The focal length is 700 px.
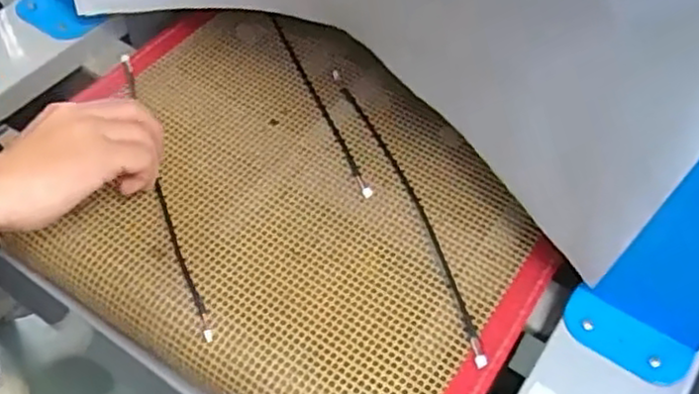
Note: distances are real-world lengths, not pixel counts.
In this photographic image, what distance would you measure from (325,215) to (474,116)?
129 mm

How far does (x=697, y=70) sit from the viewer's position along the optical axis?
1.043 ft

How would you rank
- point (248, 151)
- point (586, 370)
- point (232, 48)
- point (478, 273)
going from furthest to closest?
1. point (232, 48)
2. point (248, 151)
3. point (478, 273)
4. point (586, 370)

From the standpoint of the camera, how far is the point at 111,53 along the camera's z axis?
0.642 m

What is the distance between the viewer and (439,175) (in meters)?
0.544

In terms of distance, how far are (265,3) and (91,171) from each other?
0.201 m

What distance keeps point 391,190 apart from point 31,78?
0.312 meters

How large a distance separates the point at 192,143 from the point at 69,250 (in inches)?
4.93

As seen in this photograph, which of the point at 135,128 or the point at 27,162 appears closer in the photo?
the point at 27,162

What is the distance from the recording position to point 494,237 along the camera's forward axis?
0.507 metres

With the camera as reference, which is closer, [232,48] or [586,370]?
[586,370]

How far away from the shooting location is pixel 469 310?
18.46 inches

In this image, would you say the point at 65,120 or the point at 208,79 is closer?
the point at 65,120

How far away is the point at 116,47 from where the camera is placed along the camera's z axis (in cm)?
64.0

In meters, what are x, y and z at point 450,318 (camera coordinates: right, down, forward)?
(0.067, 0.080, 0.465)

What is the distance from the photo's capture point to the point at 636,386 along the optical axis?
16.79 inches

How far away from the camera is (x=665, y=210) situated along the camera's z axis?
1.246 ft

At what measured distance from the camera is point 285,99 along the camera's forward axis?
583 millimetres

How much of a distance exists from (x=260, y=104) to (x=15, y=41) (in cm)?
22.6

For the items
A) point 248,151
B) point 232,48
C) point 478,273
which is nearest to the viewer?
point 478,273

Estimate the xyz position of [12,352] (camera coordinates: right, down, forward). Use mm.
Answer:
(-498, 230, 1040)

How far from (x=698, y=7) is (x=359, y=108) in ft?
1.029

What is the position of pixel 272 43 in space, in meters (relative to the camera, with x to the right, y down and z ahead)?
(-0.068, -0.136, 0.623)
